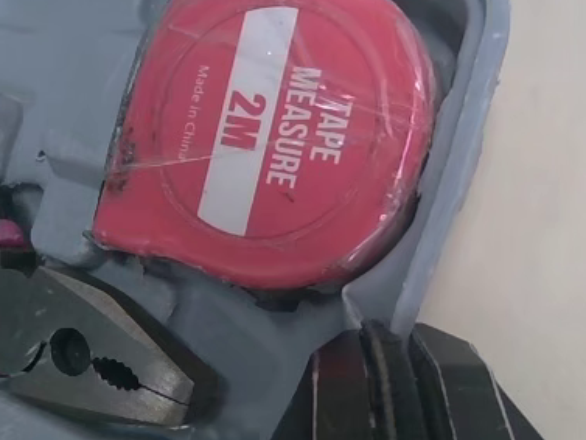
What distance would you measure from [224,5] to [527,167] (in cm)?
5.8

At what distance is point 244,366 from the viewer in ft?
0.346

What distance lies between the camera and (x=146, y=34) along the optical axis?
0.359 feet

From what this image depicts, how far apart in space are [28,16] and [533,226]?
0.112 meters

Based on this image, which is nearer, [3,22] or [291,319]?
[291,319]

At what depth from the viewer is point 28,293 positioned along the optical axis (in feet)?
0.357

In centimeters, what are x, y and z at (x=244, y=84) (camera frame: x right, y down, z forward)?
(-0.7, -2.0, 9.6)

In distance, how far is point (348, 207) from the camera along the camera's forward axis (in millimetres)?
91

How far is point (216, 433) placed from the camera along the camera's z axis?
104mm

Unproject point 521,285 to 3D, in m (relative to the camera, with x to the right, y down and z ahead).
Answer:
(0.040, 0.012, 0.104)

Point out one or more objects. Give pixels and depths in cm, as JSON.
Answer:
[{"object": "red tape measure", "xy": [274, 137], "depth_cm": 9.4}]

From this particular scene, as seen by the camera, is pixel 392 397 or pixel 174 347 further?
pixel 174 347

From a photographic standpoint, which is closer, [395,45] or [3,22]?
[395,45]

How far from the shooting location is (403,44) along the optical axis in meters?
0.089

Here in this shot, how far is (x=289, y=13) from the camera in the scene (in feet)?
0.312

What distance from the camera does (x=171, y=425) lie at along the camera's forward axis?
0.098 metres

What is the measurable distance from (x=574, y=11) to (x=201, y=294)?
0.085 metres

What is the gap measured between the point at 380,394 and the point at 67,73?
94mm
